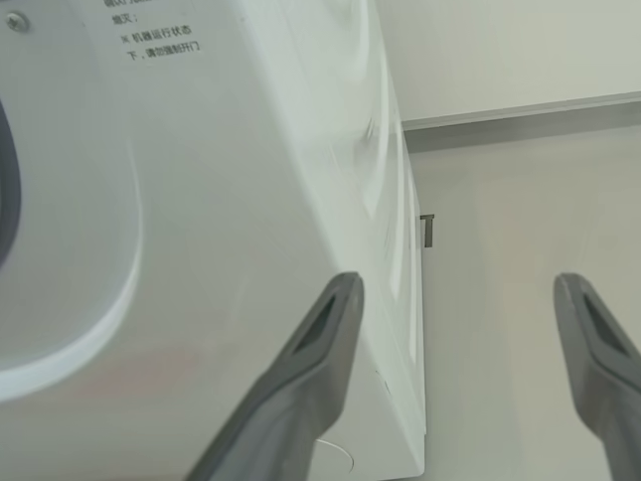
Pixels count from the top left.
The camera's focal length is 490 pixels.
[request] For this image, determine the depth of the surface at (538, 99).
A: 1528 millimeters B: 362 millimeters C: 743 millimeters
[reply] C
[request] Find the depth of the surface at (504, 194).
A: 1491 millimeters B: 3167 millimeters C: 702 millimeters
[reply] C
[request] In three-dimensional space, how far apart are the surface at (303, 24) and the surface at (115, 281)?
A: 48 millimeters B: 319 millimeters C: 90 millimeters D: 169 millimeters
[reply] D
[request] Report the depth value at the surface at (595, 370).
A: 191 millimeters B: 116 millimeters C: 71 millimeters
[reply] C
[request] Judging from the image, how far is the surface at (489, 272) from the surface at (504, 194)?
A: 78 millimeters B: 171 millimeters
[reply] B
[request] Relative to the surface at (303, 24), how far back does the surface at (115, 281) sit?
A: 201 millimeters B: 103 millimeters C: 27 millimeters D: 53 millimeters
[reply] D
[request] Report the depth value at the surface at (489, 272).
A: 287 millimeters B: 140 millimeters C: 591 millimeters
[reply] C
